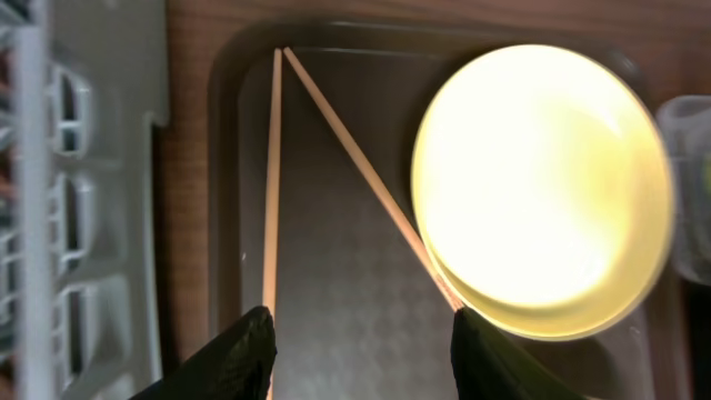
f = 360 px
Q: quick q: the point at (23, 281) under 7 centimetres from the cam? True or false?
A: false
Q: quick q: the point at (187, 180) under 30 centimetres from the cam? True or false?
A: true
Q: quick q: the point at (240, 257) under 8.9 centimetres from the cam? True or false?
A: false
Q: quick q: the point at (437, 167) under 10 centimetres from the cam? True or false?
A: false
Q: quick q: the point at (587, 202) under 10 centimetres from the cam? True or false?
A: false
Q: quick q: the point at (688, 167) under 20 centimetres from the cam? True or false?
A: false
